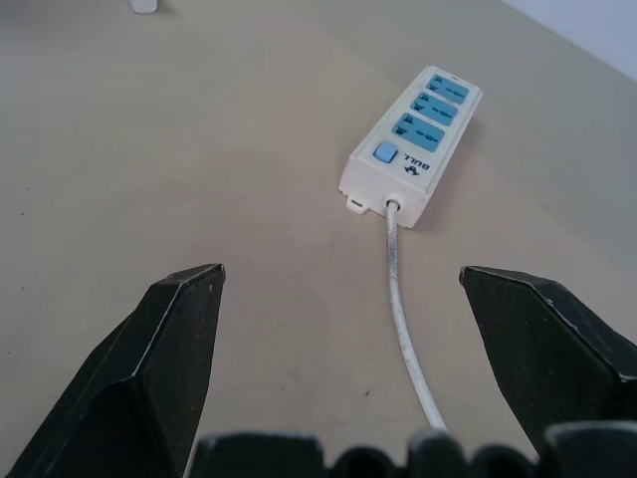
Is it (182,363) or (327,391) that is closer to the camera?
(182,363)

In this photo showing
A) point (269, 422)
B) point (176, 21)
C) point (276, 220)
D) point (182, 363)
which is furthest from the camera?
point (176, 21)

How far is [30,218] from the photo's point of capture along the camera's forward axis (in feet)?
0.65

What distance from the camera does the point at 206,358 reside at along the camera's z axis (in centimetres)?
8.7

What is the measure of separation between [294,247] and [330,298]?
0.120ft

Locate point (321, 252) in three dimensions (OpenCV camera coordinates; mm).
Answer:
(5, 8, 229)

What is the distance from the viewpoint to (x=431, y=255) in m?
0.24

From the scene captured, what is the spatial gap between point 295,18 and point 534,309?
0.37m

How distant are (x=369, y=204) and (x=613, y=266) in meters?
0.18

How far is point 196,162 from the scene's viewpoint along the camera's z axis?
244mm

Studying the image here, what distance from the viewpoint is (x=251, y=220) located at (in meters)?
0.23

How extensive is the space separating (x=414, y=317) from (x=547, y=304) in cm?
14.8

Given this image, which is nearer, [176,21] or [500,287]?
[500,287]

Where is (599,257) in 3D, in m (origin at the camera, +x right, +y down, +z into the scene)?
(0.204, 0.013, 0.277)

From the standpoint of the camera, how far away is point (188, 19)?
0.33 metres

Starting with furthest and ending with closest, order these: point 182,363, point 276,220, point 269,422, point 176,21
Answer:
1. point 176,21
2. point 276,220
3. point 269,422
4. point 182,363

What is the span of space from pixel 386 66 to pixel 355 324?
0.833ft

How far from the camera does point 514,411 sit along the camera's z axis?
0.263 feet

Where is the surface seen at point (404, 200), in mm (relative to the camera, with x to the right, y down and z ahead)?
(53, -22, 230)

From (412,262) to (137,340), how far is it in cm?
19.4

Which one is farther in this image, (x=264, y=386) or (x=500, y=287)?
(x=264, y=386)

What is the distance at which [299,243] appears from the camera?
0.749ft

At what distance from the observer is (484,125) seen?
33.5 cm
